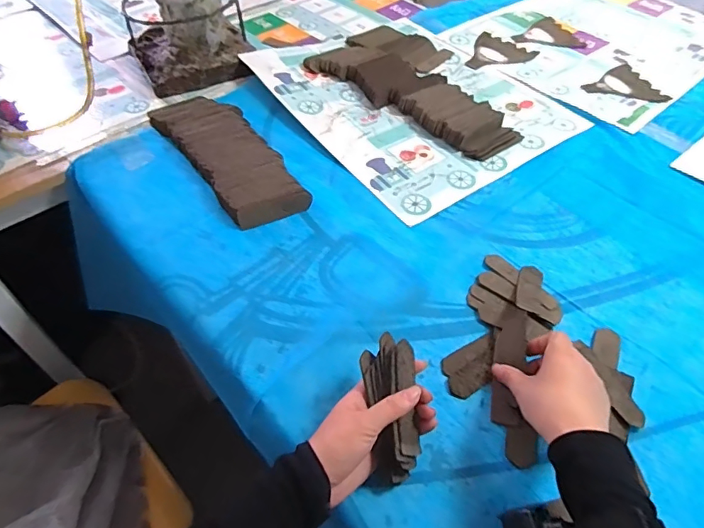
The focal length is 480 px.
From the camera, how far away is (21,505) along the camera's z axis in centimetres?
63.1

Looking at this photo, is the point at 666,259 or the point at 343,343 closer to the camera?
the point at 343,343

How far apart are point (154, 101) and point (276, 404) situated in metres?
0.575

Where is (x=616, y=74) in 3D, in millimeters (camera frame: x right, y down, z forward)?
(464, -333, 835)

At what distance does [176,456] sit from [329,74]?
0.975 metres

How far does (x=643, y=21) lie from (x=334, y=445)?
104.2 cm

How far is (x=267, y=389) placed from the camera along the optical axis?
46.5 centimetres

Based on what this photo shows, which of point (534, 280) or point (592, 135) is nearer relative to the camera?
point (534, 280)

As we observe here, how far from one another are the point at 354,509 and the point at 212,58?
0.731 metres

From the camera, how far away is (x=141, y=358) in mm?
1173

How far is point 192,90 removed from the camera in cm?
79.0

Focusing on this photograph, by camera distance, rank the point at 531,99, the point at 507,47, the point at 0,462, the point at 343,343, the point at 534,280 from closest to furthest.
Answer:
the point at 343,343, the point at 534,280, the point at 0,462, the point at 531,99, the point at 507,47

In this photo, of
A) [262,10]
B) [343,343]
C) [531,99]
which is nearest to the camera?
[343,343]

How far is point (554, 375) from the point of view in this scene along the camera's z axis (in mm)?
397

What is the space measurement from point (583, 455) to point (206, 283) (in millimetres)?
409

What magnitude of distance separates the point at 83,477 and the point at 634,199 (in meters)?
0.850

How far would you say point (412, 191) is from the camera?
0.648m

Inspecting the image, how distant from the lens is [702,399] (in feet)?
1.494

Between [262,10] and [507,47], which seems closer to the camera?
[507,47]

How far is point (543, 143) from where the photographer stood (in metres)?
0.709

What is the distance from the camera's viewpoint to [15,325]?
0.756 m

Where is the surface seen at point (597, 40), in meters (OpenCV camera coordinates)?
(0.472, -0.430, 0.914)

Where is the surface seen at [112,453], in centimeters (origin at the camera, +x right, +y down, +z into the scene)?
(-35.8, 28.4, 71.1)
